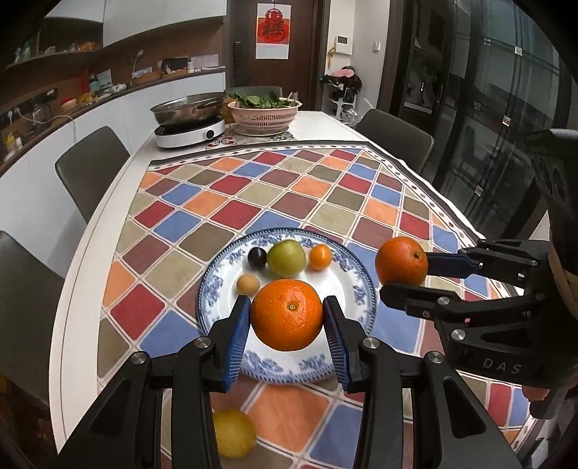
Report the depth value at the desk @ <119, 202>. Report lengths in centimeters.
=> 40.1 cm
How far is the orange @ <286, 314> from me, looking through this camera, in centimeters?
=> 10.2 cm
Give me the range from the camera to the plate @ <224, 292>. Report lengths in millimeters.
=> 261 mm
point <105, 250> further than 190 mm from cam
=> yep
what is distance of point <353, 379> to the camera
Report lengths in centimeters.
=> 6.4 cm
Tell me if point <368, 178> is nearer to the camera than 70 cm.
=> yep
